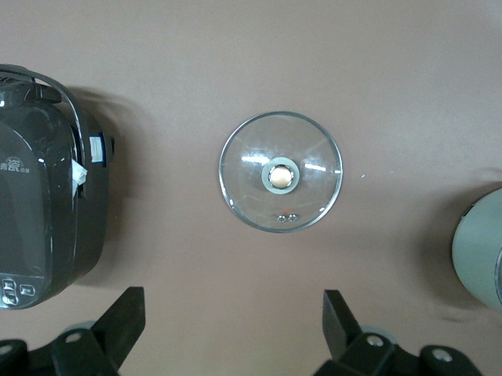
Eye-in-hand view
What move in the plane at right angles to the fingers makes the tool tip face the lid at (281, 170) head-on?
2.4 inches right; 2.6 inches up.
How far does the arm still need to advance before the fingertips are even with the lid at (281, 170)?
About 15.8 inches.
